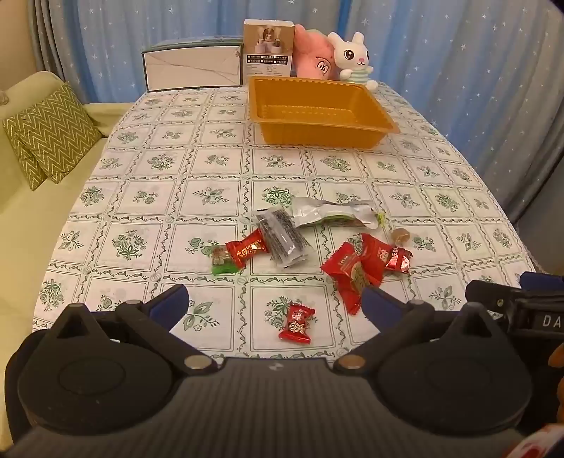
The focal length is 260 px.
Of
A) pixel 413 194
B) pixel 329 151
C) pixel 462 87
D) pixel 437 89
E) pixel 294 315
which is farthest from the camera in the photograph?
pixel 437 89

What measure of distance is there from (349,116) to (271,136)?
0.792 feet

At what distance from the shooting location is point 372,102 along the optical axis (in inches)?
19.63

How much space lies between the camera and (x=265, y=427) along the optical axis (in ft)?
0.131

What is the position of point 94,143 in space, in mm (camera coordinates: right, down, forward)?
(-880, -386, 1017)

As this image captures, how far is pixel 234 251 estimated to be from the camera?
0.976ft

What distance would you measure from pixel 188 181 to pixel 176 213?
67 millimetres

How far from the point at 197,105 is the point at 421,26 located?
2.788 feet

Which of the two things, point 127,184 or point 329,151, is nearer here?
point 127,184

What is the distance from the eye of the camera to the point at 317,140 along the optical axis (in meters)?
0.455

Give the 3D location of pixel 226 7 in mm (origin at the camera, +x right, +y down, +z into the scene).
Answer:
(-189, -832, 747)

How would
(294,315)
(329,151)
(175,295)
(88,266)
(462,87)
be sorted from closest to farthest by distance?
(175,295) < (294,315) < (88,266) < (329,151) < (462,87)

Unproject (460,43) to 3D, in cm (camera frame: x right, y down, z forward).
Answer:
(69.6, -67.5, 62.1)

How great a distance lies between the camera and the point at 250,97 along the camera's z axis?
1.486 feet

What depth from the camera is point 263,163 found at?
0.427 metres

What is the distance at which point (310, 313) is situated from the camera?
0.252 metres

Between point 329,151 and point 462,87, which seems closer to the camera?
point 329,151

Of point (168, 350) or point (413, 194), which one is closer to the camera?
point (168, 350)

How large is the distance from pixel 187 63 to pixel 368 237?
62.3cm

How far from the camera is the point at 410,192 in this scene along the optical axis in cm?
40.9

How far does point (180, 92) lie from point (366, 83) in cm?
52.6

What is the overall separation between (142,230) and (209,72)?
0.503 metres

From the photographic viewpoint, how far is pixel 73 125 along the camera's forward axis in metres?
0.879
